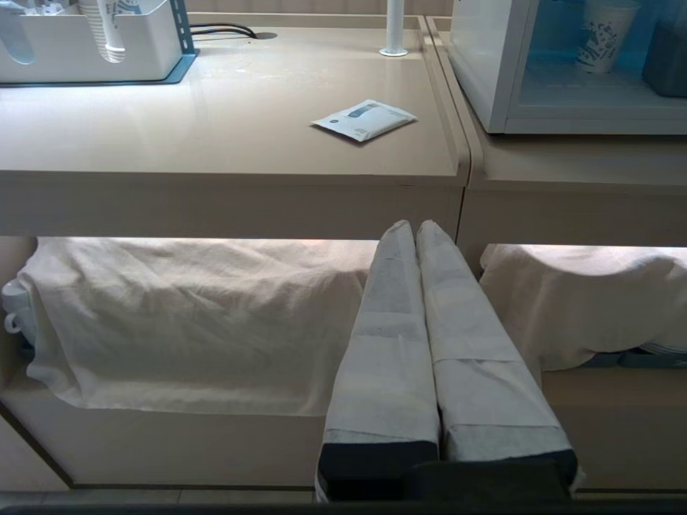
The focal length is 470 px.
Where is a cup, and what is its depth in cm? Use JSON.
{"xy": [595, 51], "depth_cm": 66.3}
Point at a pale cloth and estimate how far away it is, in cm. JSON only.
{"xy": [585, 301], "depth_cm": 83.7}
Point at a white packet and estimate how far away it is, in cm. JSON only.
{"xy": [366, 120], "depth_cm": 66.1}
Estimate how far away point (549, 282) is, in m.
0.832
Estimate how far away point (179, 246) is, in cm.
88.9
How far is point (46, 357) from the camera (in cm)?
89.1
